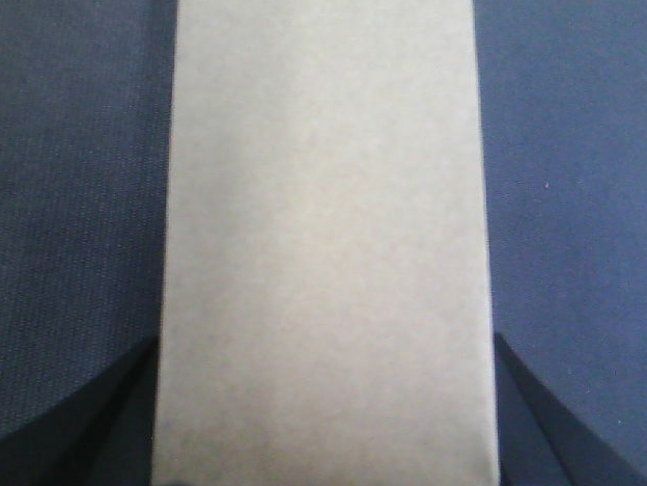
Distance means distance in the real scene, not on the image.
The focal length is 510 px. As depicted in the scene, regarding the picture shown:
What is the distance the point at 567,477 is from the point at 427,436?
0.019 metres

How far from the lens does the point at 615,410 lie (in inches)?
12.44

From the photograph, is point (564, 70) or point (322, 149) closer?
point (322, 149)

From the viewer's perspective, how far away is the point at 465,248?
0.086 m

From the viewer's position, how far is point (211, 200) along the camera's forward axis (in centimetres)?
8.7

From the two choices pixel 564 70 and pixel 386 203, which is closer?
pixel 386 203

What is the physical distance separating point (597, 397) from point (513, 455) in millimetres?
308

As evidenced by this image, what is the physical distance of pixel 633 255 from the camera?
33.4 cm

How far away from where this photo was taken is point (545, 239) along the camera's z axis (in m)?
0.299

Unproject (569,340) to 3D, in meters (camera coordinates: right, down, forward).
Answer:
(0.141, 0.055, 0.298)

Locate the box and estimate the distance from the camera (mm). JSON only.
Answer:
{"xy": [324, 203], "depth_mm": 87}

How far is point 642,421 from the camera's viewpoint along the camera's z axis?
13.20 inches

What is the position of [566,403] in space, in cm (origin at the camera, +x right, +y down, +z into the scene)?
(16.0, 10.5, 34.5)

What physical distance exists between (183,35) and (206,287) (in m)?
0.047

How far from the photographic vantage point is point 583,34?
33.6cm

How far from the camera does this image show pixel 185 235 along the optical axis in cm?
8.6
